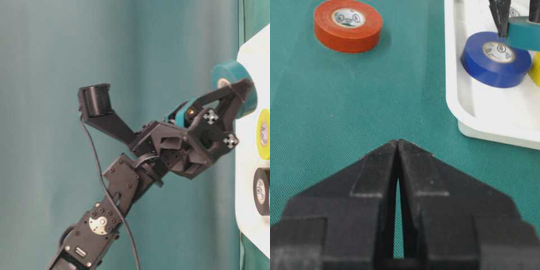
depth from camera for the blue roll near column 495, row 56
Answer:
38.5 centimetres
Give me the depth of the surface at column 483, row 150.
Answer:
32.0 centimetres
The surface at column 538, row 147 further away than the surface at column 320, row 209?
Answer:
Yes
How far is the surface at column 300, row 123 from where the picture was taken?
Answer:
31.0 centimetres
Give the depth of the surface at column 336, row 160 relative to the camera.
Answer:
29.0 centimetres
From where this photo was taken, how far away is the surface at column 518, row 151?
Answer:
32.5 centimetres
Say the depth of the surface at column 486, row 137.
Answer:
30.8 centimetres
